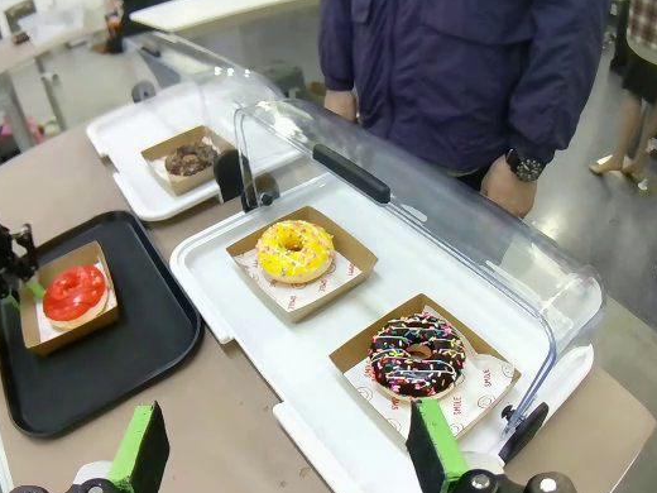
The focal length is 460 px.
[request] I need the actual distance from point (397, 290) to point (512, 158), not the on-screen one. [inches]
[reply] The distance is about 10.6 inches.
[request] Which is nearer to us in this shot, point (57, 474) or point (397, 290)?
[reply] point (57, 474)
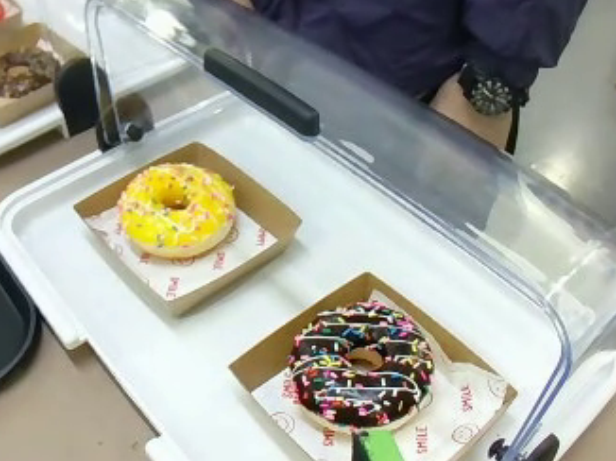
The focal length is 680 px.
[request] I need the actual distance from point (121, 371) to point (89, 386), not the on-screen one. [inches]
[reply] The distance is about 1.2 inches.
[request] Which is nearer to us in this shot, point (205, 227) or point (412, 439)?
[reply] point (412, 439)
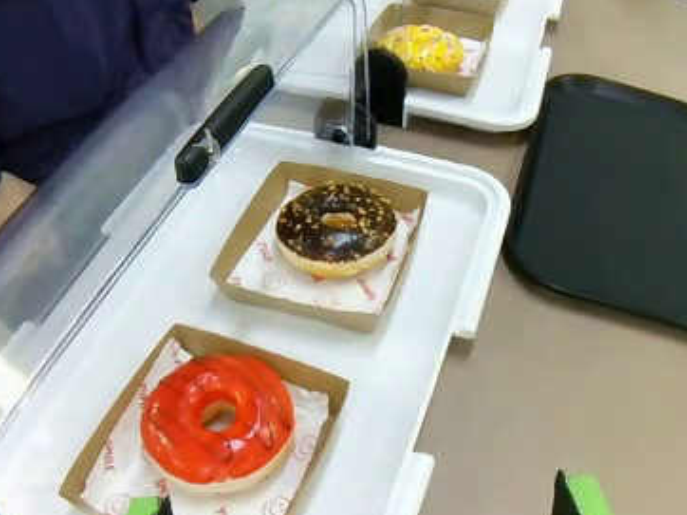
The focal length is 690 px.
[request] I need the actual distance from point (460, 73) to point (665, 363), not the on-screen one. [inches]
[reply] The distance is about 15.5 inches.
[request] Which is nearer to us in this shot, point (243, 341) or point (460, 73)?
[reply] point (243, 341)
